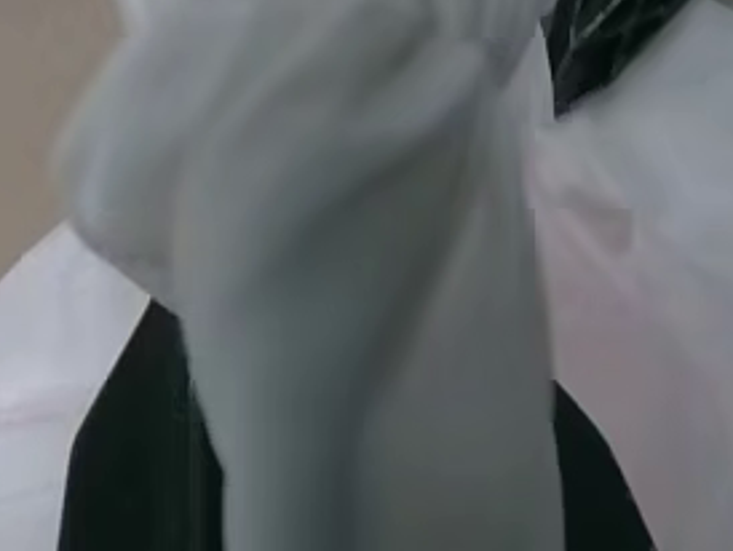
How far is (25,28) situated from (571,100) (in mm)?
197

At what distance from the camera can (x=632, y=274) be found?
260mm

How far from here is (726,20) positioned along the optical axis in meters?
0.279

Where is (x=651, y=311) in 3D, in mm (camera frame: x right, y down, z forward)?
(64, 8, 257)

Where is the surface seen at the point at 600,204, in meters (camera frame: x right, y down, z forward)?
(0.055, -0.018, 0.266)

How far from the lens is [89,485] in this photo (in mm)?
70

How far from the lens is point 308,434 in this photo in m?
0.068

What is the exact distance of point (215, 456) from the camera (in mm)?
71

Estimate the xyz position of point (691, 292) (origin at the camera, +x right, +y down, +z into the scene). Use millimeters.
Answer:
(73, 3, 257)

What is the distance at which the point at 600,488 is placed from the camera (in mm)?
79

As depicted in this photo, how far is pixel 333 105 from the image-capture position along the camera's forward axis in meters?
0.072

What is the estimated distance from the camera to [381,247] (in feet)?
0.239

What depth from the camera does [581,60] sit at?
10.81 inches
